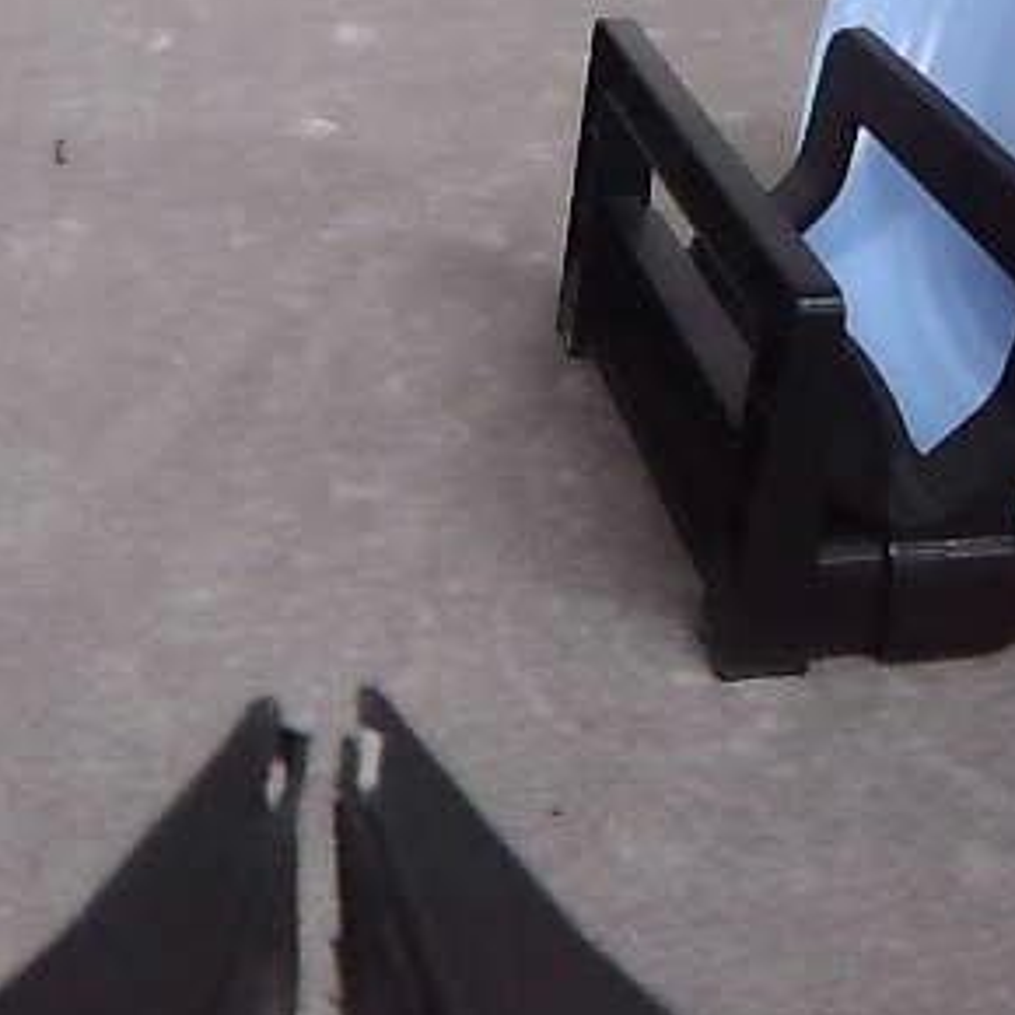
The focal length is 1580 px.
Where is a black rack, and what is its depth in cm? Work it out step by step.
Location: (845, 540)
Edges: (949, 103), (999, 647)
Span in the image = √((999 - 949)² + (647 - 103)²) = 546 px
Actual span ≈ 10.1 cm
Distance = focal length × actual span / span in the image = 1580 × 10.1 / 546 = 29.2 cm
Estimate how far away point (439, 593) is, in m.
0.305
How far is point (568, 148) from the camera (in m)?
0.467
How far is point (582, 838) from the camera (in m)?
0.256
